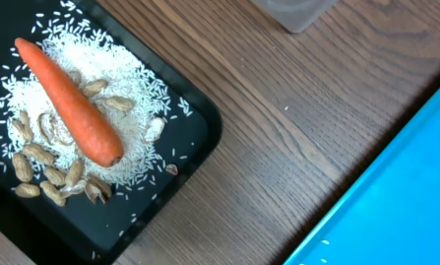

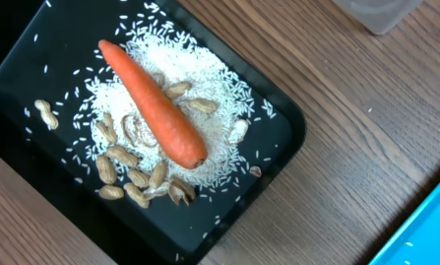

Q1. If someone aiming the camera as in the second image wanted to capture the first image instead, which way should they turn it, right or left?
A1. right

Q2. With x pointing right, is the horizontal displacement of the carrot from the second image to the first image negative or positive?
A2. negative

